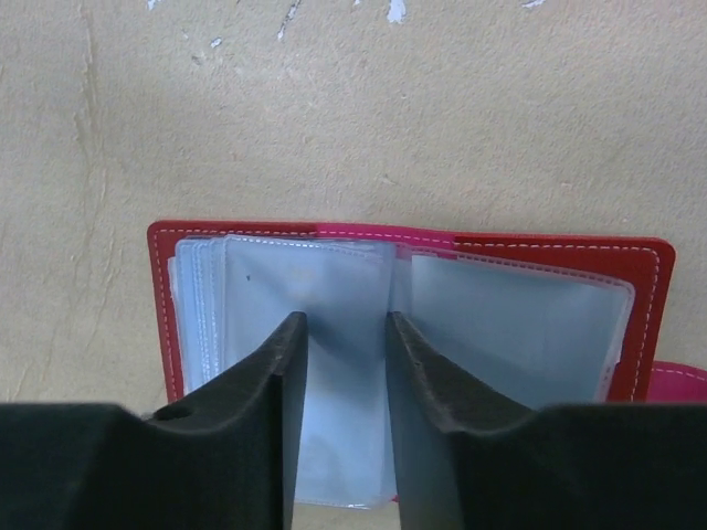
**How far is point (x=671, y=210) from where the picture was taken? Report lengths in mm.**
135 millimetres from the camera.

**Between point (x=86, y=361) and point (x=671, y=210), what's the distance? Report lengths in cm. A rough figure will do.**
approx 21 centimetres

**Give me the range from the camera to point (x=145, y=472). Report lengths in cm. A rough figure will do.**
Depth: 4 centimetres.

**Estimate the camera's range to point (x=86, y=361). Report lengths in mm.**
About 185 millimetres from the camera.

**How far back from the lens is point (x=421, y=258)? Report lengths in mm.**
146 millimetres.

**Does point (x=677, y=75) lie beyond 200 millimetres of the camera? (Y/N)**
N

